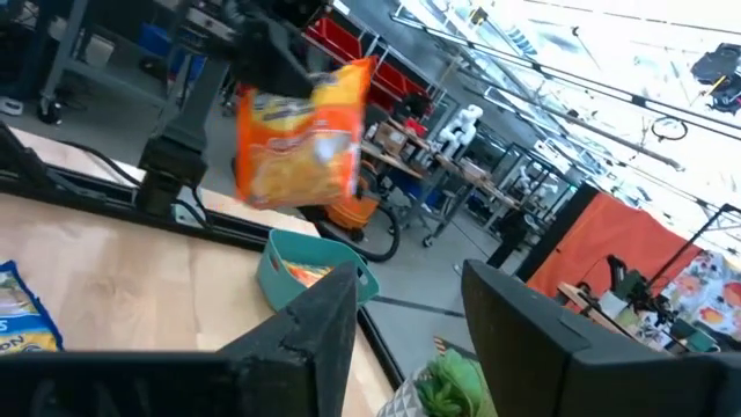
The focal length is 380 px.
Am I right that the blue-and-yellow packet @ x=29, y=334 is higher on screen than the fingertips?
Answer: No.
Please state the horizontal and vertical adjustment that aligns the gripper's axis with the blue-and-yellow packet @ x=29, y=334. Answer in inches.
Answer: Left 12.0 in / down 6.2 in.
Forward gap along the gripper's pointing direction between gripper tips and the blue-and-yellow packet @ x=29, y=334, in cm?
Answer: 16.5 cm.
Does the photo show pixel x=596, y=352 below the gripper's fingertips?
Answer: Yes.
